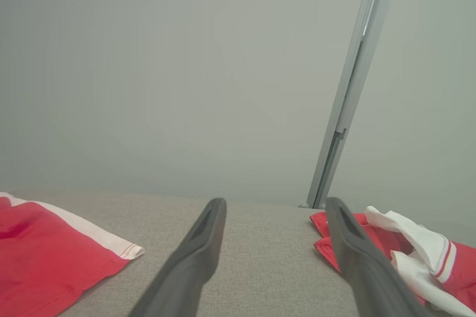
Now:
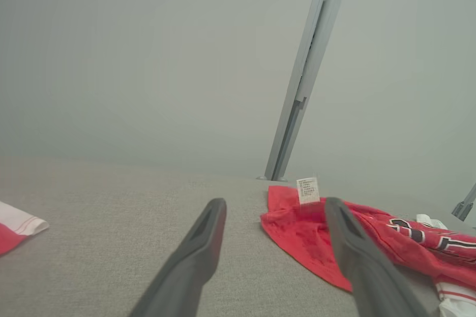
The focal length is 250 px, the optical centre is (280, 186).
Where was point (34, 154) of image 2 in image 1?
[109, 186]
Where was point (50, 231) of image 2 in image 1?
[145, 256]
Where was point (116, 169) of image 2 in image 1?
[187, 201]
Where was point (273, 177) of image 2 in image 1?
[315, 204]
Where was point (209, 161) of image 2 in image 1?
[256, 190]
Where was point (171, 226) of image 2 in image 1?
[239, 252]
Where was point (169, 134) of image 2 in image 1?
[221, 167]
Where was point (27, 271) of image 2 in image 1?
[133, 289]
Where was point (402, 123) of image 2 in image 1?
[444, 148]
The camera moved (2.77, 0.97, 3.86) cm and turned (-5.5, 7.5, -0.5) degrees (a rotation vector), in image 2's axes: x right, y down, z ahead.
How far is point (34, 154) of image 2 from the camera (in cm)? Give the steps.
Same point in image 1: (109, 186)
Lens distortion: too large to triangulate
Estimated depth ≈ 55.0 cm
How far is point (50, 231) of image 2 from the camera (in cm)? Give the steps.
Same point in image 1: (145, 256)
Lens distortion: too large to triangulate
Estimated depth ≈ 22.8 cm
